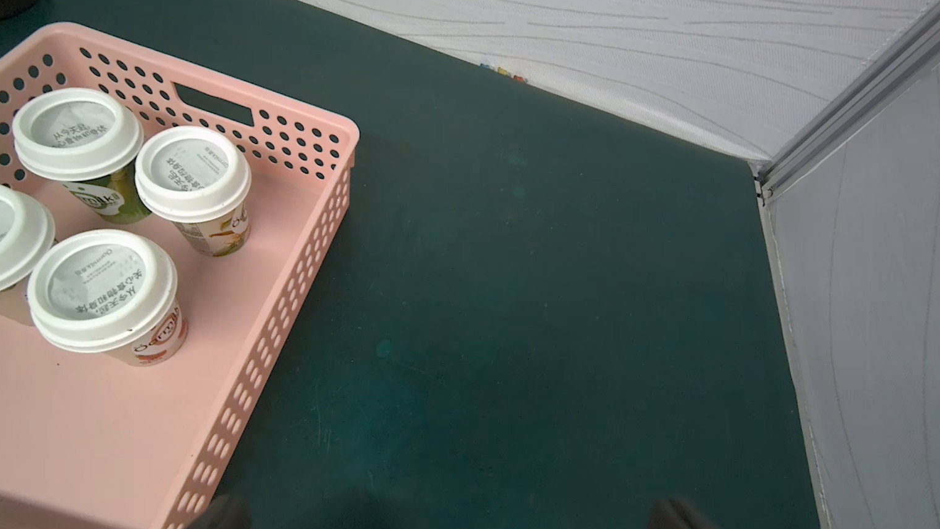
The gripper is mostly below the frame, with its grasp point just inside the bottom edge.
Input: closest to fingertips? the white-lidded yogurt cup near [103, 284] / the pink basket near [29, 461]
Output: the white-lidded yogurt cup
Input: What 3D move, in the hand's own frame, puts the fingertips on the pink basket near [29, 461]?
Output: left: 26.3 cm / down: 12.2 cm / forward: 12.6 cm
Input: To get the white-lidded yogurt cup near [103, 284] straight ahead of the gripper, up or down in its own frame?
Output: down
